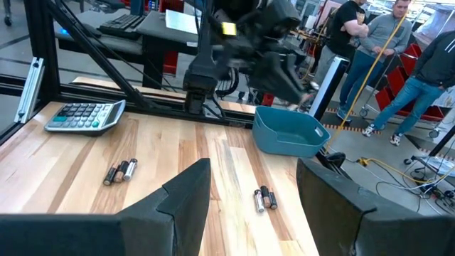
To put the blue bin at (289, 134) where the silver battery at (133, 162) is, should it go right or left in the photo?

left

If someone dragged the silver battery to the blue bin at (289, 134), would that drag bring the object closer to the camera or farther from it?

farther

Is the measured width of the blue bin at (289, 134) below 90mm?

No

